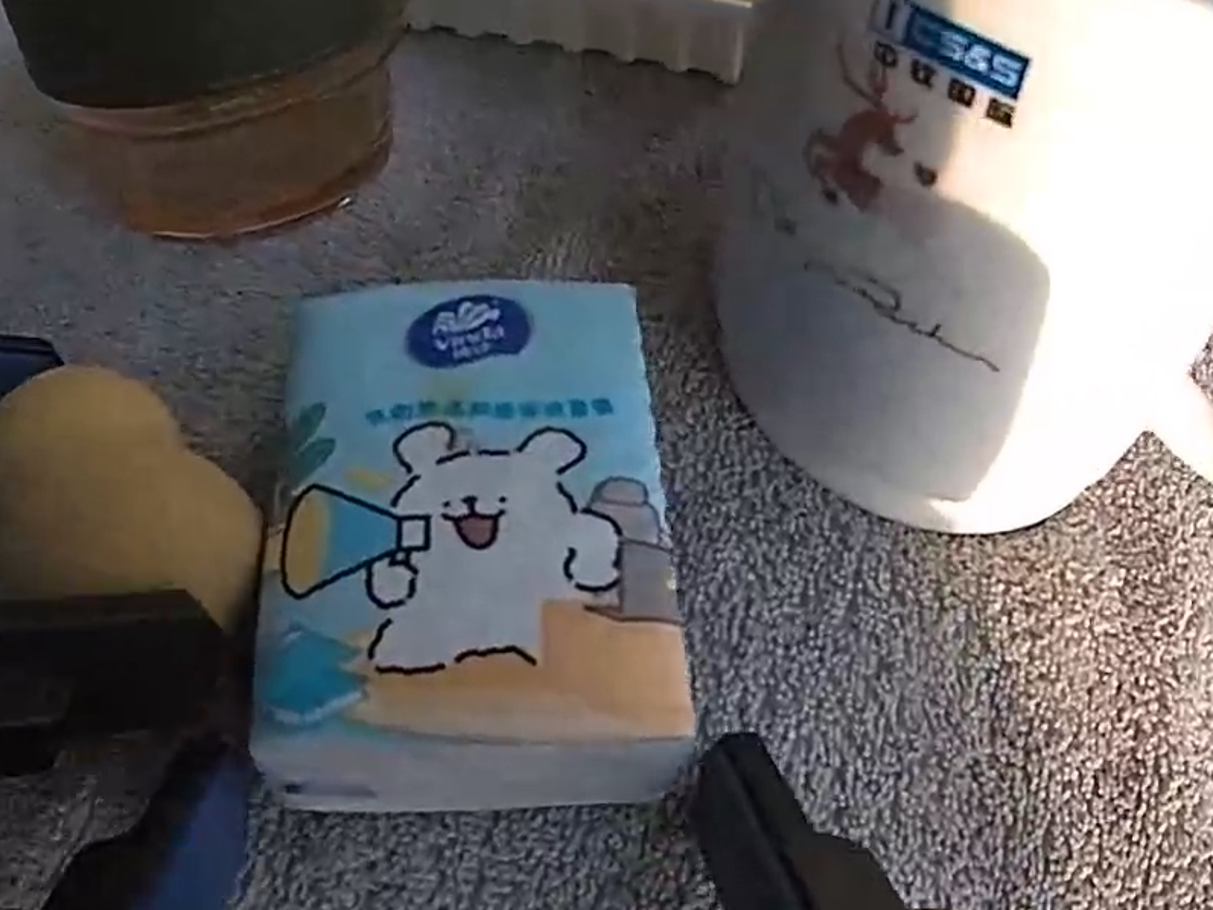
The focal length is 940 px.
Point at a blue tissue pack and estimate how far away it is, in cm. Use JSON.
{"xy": [469, 630], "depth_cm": 10.8}
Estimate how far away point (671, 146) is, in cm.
20.4
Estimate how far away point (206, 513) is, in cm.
11.6
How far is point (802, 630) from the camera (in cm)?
13.5
